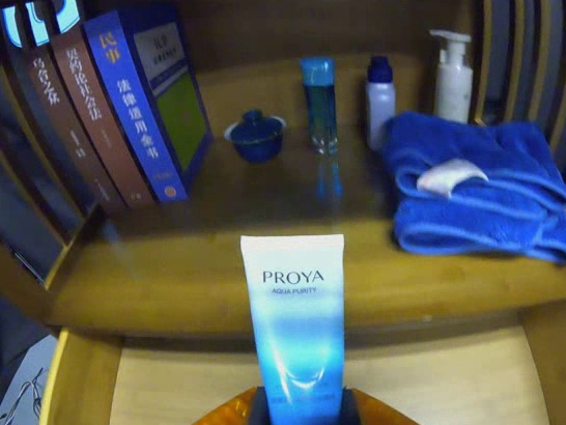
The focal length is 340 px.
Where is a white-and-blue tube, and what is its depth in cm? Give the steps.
Position in the image: (296, 336)
Endpoints: (257, 358), (344, 356)
Size in the image = √((344 - 257)² + (358 - 356)²) = 87 px
Real size ≈ 3.4 cm
Depth = focal length × real size / size in the image = 340 × 3.4 / 87 = 13.3 cm
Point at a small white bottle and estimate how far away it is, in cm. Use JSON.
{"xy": [379, 100], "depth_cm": 33.5}
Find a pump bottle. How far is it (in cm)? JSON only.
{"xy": [453, 75], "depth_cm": 30.6}
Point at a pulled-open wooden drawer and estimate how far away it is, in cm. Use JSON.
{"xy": [465, 388], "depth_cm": 29.5}
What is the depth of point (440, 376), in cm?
30.8
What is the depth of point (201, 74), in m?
0.394
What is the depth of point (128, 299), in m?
0.279
